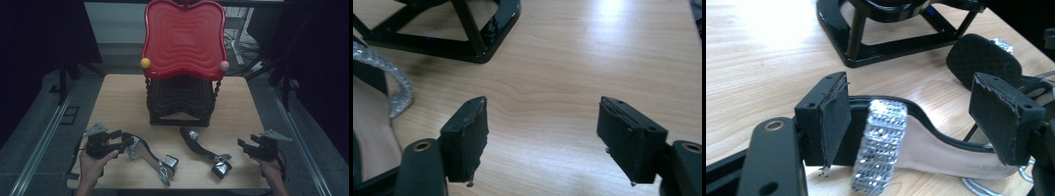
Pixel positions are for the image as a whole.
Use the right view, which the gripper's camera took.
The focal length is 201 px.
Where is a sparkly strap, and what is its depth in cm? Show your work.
Location: (882, 144)
Endpoints: (860, 142), (899, 152)
Size in pixels = √((899 − 860)² + (152 − 142)²) = 40 px
Actual size ≈ 3.1 cm
Distance from the camera = focal length × actual size / size in pixels = 201 × 3.1 / 40 = 15.6 cm
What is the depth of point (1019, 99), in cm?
8.0
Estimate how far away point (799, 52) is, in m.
0.282
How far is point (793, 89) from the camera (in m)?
0.245
